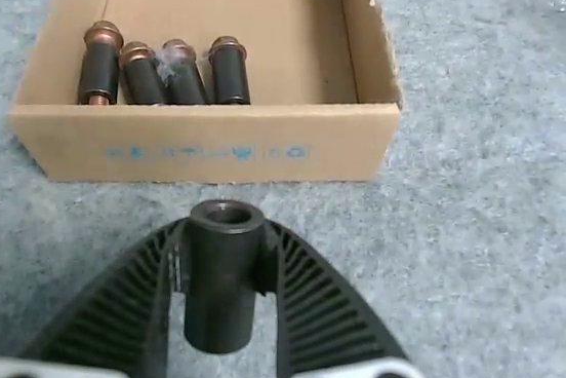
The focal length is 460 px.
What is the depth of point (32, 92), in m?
0.19
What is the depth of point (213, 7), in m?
0.28
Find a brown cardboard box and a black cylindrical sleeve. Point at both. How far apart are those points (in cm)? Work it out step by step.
Brown cardboard box: at (203, 144), depth ≈ 18.8 cm
Black cylindrical sleeve: at (219, 291), depth ≈ 11.7 cm
Gap in the image plane ≈ 3.9 cm
Depth gap = 18.8 - 11.7 = 7.1 cm
Straight-line distance = sqrt(gap in the image plane^2 + depth gap^2) = sqrt(3.9^2 + 7.1^2) = 8.1 cm
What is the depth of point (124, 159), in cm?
19.8
